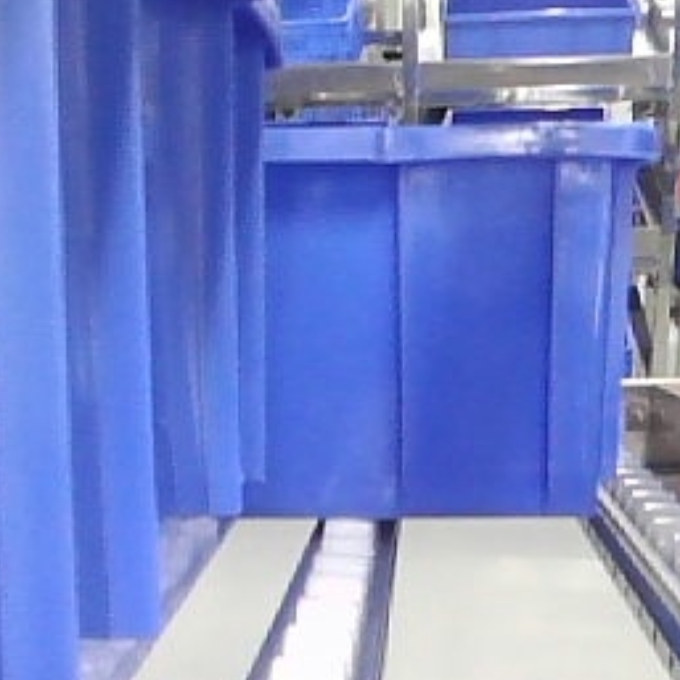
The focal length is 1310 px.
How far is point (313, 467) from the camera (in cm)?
60.3
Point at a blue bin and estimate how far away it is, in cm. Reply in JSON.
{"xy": [443, 374], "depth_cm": 58.4}
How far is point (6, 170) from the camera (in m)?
0.208
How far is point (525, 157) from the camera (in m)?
0.553
